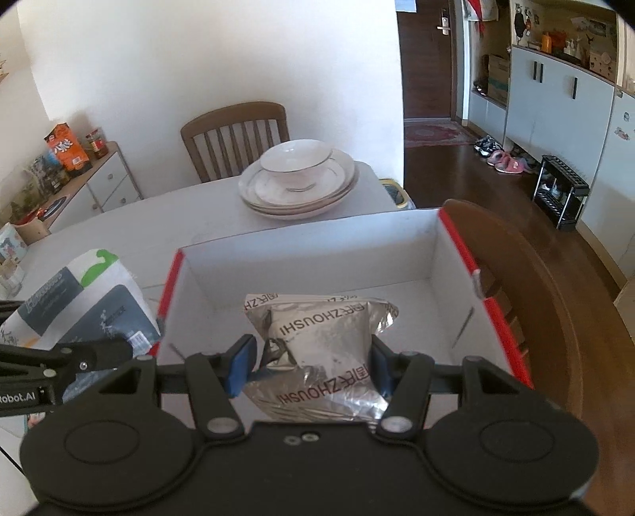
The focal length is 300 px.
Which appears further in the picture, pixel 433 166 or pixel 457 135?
pixel 457 135

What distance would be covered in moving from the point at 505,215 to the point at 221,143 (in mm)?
1623

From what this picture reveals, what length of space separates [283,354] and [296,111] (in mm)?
1186

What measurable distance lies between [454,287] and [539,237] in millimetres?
1633

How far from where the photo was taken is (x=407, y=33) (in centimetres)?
191.7

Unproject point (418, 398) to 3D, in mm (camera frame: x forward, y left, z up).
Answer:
(66, -27, -32)

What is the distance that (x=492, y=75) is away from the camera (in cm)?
169.9

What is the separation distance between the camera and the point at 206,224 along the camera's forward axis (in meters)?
0.503

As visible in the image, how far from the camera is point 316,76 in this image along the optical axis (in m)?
0.978

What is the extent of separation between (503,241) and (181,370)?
409 mm

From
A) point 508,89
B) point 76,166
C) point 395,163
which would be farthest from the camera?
point 508,89

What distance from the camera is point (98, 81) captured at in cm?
82.5

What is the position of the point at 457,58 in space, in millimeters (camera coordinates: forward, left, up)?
(2026, -1395, 2045)

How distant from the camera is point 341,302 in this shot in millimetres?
141

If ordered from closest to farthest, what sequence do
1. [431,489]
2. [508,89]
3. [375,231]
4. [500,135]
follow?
[431,489] → [375,231] → [508,89] → [500,135]

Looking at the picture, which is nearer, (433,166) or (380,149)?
(380,149)

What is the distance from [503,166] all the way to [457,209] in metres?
1.970

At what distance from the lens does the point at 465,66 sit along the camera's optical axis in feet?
6.447

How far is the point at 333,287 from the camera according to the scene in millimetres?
345

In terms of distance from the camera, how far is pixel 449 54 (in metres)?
2.036

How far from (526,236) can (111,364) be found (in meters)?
1.847

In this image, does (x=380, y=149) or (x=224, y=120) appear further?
(x=380, y=149)

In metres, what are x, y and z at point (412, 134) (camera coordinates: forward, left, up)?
(2.326, -0.896, 1.225)
